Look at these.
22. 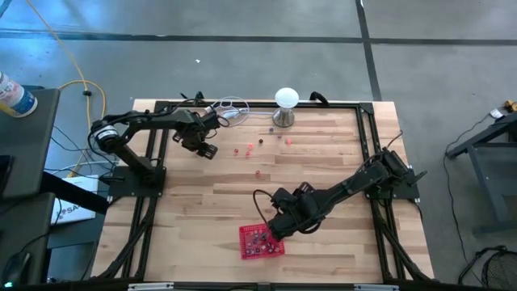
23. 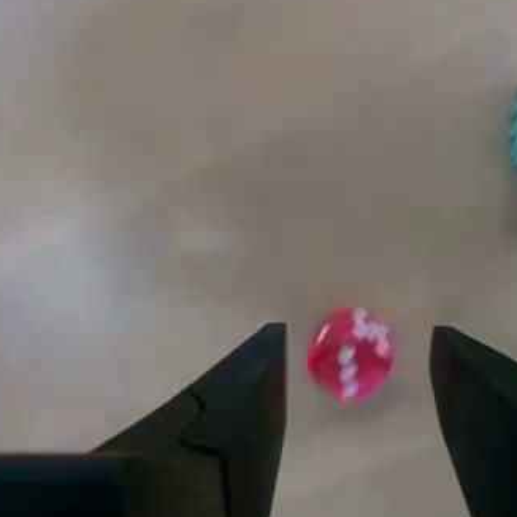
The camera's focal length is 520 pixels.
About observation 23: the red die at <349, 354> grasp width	1.7 centimetres
